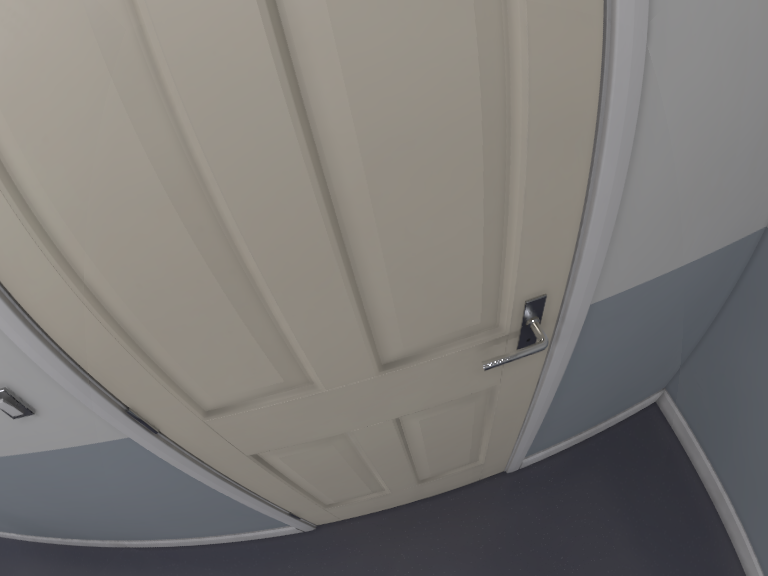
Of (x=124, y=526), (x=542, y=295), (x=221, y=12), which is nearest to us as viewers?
(x=221, y=12)

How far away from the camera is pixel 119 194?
31.4 cm

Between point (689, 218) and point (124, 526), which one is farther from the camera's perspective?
point (124, 526)

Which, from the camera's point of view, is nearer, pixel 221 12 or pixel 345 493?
pixel 221 12

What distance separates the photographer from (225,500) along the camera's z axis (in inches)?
36.24

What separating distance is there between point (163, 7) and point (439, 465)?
1.207m

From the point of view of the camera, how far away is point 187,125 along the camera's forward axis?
292 millimetres

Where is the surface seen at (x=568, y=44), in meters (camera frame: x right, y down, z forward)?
(0.193, -0.255, 0.311)

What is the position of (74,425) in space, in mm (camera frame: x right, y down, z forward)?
(-604, 268, 539)

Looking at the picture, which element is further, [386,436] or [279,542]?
[279,542]

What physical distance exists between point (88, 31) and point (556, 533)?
1.731m

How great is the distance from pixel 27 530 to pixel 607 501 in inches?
109.77

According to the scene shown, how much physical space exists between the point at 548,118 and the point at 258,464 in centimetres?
86.5

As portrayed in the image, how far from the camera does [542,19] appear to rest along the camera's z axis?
28.9 cm

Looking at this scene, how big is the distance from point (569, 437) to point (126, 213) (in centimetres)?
153.7

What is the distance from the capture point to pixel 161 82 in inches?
10.41

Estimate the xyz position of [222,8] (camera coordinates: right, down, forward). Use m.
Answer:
(-0.130, -0.225, 0.231)

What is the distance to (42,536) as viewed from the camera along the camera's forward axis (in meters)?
1.150

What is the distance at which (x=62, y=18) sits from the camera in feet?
0.599

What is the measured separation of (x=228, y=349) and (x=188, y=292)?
11.8 cm

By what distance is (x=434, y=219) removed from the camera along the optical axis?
1.441 ft

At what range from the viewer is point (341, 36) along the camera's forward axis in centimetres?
27.7

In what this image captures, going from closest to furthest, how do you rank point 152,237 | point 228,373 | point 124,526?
point 152,237
point 228,373
point 124,526
